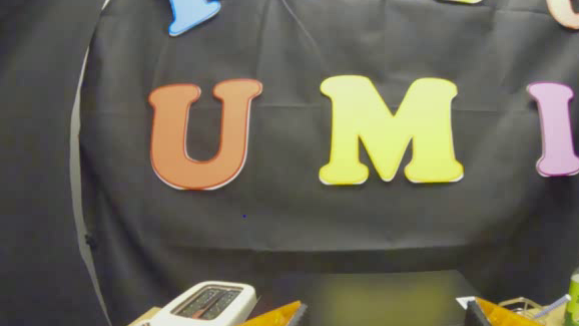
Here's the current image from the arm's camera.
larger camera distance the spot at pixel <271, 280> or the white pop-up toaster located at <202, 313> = spot at pixel <271, 280>
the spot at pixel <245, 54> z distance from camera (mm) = 883
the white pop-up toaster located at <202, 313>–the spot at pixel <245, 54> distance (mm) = 740
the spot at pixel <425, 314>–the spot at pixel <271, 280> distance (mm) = 452
